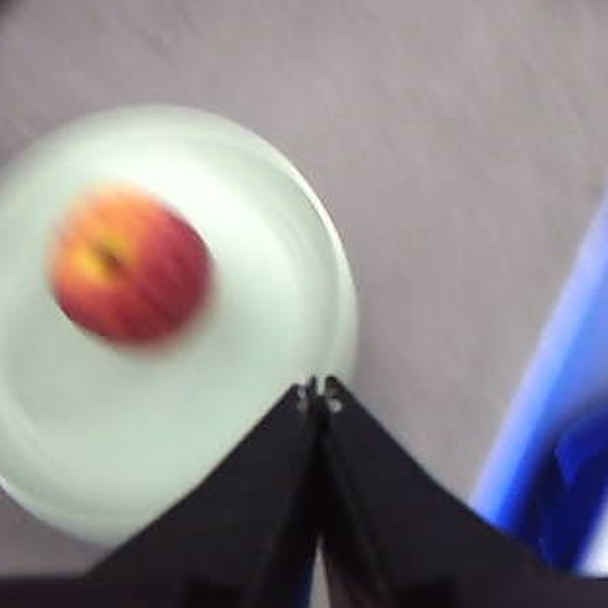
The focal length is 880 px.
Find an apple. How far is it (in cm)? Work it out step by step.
Pixel: (131, 267)
Opposite edges: (61, 225), (195, 314)
Apparent size = √((195 − 61)² + (314 − 225)²) = 161 px
Physical size ≈ 7.5 cm
Depth = focal length × physical size / apparent size = 880 × 7.5 / 161 = 41.0 cm
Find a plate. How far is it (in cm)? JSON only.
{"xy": [72, 424], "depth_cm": 42.7}
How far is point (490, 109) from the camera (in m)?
0.46
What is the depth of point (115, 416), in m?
0.43
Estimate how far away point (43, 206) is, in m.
0.46
